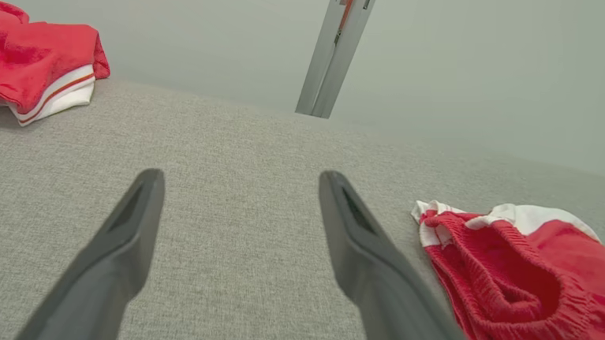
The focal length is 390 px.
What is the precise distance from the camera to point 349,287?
0.086 metres

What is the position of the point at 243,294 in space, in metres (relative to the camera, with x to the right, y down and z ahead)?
(-0.035, 0.074, 0.227)

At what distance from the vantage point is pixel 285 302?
0.764ft

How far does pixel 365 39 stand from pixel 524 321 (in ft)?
2.016

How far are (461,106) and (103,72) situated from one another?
71.1 cm

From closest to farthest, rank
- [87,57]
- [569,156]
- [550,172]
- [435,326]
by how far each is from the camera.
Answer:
[435,326]
[87,57]
[550,172]
[569,156]

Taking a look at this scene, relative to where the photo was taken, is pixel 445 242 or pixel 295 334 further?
pixel 445 242

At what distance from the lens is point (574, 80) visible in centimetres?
87.4

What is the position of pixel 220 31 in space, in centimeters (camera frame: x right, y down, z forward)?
(-15.1, -25.7, 69.4)

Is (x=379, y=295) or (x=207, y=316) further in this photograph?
(x=207, y=316)

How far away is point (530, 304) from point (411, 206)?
0.136m

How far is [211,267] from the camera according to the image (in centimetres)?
23.4

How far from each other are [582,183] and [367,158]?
34.0 centimetres

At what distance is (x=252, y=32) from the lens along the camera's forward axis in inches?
27.82

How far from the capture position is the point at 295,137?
1.358ft

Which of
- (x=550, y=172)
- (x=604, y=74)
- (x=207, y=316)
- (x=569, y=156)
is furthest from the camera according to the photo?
(x=569, y=156)

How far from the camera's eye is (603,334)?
0.736 feet

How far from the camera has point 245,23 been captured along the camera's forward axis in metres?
0.695

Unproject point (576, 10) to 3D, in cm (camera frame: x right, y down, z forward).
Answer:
(50.2, -29.7, 79.1)

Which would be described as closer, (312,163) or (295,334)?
(295,334)

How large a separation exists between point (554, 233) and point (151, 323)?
0.931 ft

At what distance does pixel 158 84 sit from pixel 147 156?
0.475 meters

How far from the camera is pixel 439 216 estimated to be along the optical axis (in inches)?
12.01
